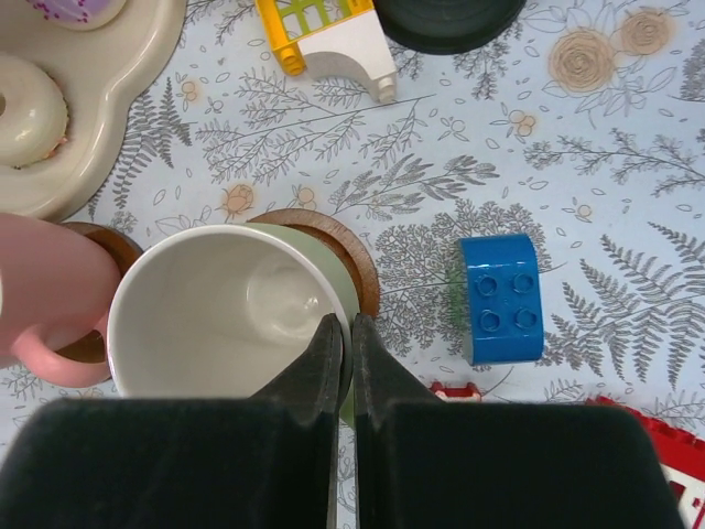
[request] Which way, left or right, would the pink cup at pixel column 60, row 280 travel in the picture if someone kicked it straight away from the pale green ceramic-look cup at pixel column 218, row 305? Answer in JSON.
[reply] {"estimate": "left"}
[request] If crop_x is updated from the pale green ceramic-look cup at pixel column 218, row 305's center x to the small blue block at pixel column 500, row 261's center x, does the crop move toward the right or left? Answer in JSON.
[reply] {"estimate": "right"}
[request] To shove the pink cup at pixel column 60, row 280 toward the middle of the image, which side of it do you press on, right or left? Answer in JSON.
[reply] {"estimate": "left"}
